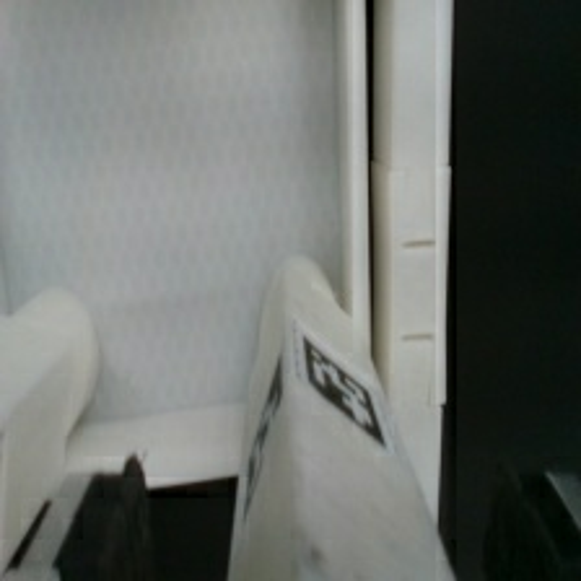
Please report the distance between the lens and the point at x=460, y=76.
0.165 m
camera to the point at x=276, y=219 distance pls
0.169 m
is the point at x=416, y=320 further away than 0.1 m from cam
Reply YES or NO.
YES
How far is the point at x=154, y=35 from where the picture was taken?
0.158 m
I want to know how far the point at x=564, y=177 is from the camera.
0.172 m
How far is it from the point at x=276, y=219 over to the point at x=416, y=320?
0.060 m
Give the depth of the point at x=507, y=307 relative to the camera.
0.179 m
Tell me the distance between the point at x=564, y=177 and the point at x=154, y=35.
0.170 m
